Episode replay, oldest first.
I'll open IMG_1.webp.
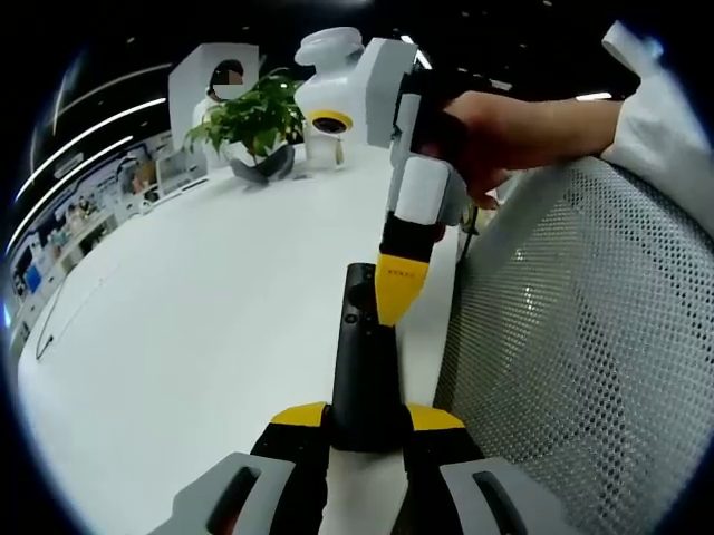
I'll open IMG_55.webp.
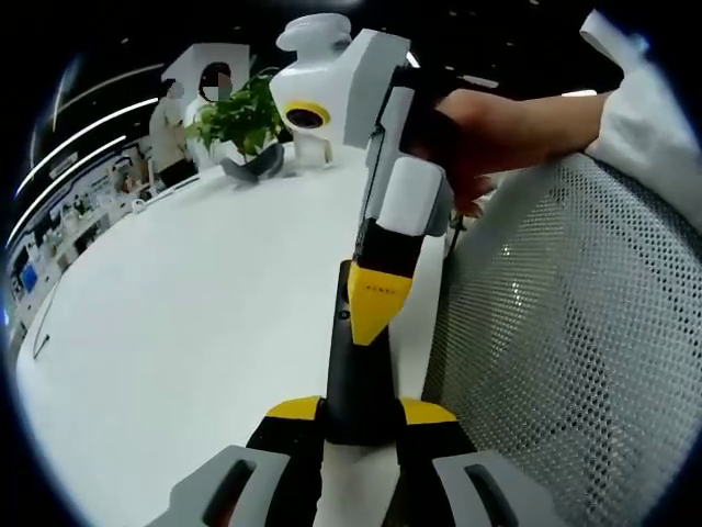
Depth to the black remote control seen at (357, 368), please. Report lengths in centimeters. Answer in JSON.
{"value_cm": 12.8}
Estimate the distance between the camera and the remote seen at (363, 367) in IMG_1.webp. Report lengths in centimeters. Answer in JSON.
{"value_cm": 11.9}
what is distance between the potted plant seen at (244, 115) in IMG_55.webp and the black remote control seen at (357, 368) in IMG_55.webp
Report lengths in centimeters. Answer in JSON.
{"value_cm": 63.5}
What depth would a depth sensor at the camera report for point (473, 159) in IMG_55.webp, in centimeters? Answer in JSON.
{"value_cm": 11.3}
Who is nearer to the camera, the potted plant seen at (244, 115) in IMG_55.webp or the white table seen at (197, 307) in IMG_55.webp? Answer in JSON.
{"value": "white table"}
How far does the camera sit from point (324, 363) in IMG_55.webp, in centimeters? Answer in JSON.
{"value_cm": 14.8}
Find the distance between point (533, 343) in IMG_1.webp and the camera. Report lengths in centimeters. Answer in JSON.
{"value_cm": 10.7}
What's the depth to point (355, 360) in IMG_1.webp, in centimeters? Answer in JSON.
{"value_cm": 12.2}
